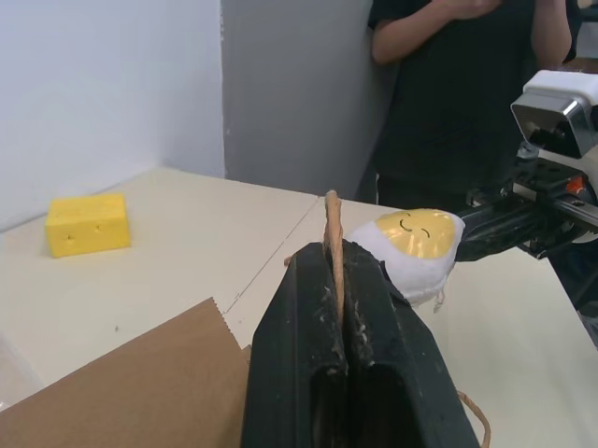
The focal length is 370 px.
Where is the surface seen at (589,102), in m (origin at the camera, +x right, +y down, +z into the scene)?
(0.147, -0.063, 0.184)

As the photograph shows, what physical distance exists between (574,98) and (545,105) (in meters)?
0.013

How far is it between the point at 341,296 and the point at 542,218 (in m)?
0.193

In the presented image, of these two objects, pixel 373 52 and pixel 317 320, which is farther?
pixel 373 52

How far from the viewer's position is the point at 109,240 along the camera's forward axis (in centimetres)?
50.9

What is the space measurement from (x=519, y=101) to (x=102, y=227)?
0.494 m

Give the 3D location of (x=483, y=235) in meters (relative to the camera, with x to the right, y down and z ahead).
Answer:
(0.101, 0.006, 0.199)

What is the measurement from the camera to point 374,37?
88.6 centimetres

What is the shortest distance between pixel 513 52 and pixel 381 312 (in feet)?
3.342

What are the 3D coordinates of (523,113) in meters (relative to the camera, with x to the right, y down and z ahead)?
(0.130, -0.065, 0.210)

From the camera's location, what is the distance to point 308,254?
8.2 cm

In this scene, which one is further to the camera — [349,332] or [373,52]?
[373,52]

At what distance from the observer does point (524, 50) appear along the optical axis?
0.853 m

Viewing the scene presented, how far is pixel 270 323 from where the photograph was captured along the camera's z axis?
65mm

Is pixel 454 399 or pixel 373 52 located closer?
pixel 454 399

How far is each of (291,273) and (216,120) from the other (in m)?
0.912

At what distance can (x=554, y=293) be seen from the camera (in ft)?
1.628

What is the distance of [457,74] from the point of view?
862 mm

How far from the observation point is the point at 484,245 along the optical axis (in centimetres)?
20.0

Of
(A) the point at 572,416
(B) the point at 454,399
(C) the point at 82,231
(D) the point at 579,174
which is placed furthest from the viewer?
(C) the point at 82,231

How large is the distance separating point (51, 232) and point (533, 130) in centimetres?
53.4

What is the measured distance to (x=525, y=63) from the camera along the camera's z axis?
0.860 m

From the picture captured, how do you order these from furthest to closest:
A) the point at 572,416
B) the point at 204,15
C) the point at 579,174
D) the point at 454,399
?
the point at 204,15, the point at 572,416, the point at 579,174, the point at 454,399
